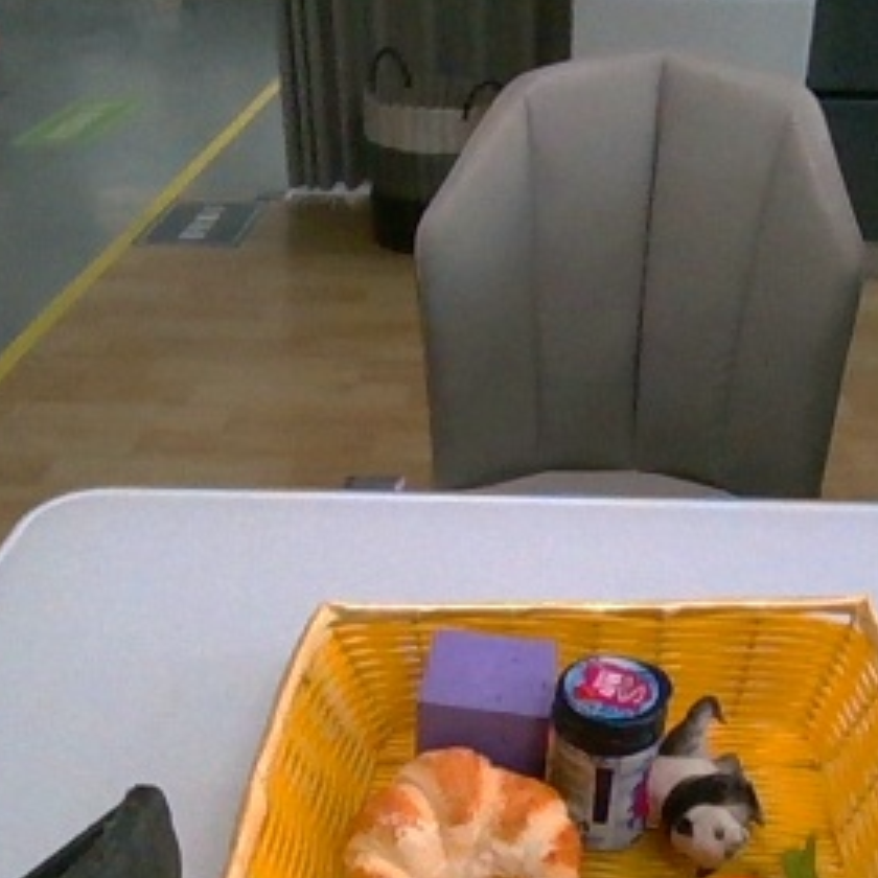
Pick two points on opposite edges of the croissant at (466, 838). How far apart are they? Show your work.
Actual span: about 9.3 cm
Edges: (347, 858), (573, 822)
Span in the image = sqrt((573 - 347)^2 + (858 - 822)^2) = 229 px
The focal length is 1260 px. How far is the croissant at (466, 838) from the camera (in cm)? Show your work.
Depth = focal length * actual span / span in the image = 1260 * 9.3 / 229 = 51.2 cm
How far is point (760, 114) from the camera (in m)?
1.227
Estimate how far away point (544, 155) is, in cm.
128.4
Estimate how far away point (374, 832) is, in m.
0.500
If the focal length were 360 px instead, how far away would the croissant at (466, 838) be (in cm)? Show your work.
Depth = focal length * actual span / span in the image = 360 * 9.3 / 229 = 14.6 cm
